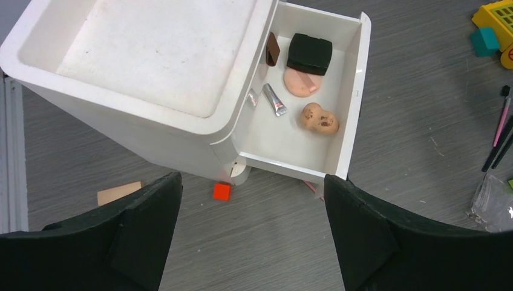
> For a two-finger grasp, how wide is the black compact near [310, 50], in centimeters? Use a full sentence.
Measured across, the black compact near [310, 50] comes to 6.5 cm.
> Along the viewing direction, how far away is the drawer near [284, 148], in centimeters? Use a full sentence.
In this image, the depth of the drawer near [284, 148] is roughly 38.4 cm.
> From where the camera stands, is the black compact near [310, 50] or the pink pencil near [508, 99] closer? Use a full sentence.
Of the black compact near [310, 50] and the pink pencil near [508, 99], the camera is closer to the black compact.
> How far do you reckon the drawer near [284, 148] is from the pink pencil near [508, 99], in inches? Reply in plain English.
Straight-line distance, the drawer near [284, 148] to the pink pencil near [508, 99]: 18.0 in.
